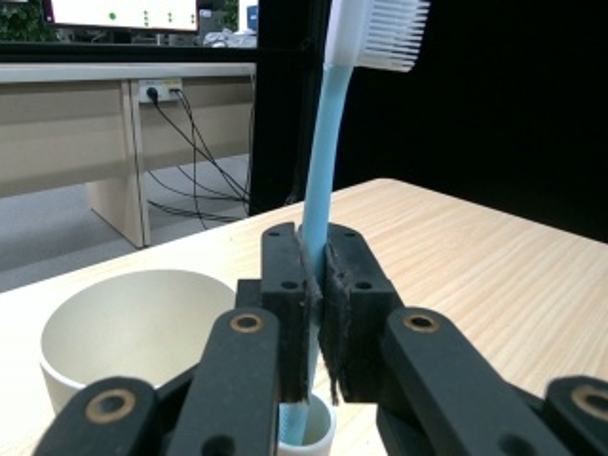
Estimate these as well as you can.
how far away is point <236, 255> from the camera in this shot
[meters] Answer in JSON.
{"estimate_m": 0.398}
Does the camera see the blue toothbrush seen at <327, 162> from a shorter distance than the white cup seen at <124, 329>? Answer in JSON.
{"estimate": true}
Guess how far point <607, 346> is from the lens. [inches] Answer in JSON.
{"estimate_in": 12.4}
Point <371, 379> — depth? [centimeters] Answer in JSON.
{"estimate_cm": 8.4}
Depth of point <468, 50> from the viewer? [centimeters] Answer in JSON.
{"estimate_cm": 106.8}
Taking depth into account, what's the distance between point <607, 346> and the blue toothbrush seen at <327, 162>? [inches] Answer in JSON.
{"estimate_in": 12.8}
